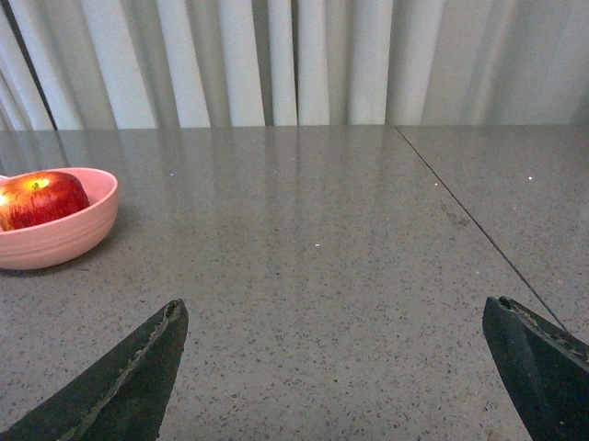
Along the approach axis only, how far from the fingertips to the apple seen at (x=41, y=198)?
approximately 19.8 cm
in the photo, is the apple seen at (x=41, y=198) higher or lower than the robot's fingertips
higher
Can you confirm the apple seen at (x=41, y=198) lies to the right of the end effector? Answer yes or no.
no
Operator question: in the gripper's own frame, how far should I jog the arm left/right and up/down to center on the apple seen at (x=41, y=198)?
left: 22.1 cm, then down: 6.4 cm
